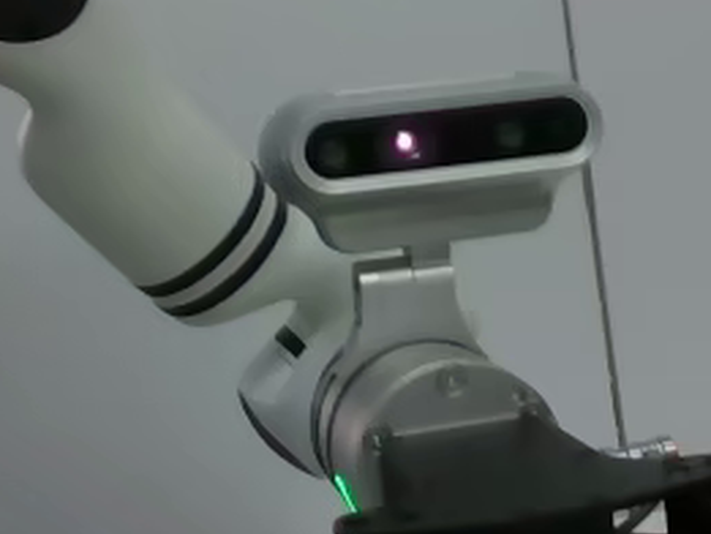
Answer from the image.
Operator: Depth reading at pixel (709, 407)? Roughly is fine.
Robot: Roughly 851 mm.
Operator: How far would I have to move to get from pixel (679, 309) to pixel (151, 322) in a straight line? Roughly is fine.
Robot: Roughly 270 mm in a straight line.
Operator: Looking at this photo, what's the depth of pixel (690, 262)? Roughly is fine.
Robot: 841 mm, roughly.
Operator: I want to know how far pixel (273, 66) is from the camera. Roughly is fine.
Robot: Roughly 824 mm from the viewpoint.
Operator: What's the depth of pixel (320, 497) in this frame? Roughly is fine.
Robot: It's 855 mm away.
